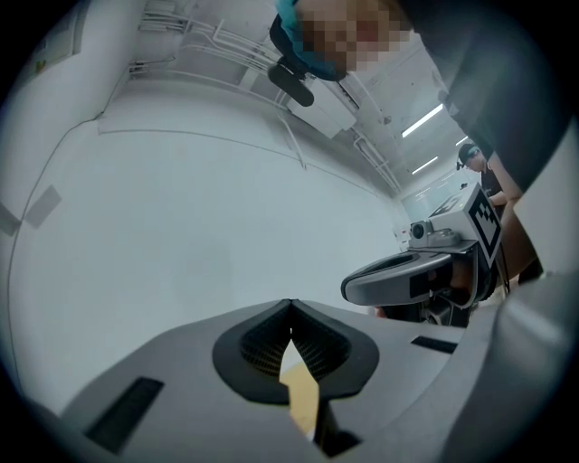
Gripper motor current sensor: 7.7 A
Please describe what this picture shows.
A wide-angle view from a gripper camera shows dark gripper fingertips in the foreground, a white-walled room with pipes along the ceiling, a person in a teal cap leaning in from above, and another device and person at the right.
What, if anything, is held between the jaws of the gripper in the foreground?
Something yellow is visible between the jaws, though contact is unclear
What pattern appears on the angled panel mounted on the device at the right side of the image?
A black-and-white square marker pattern
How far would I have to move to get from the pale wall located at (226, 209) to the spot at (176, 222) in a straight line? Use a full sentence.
Taking depth into account, the pale wall located at (226, 209) and the spot at (176, 222) are 232 mm apart.
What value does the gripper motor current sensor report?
The gripper motor current sensor reports 7.7 A.
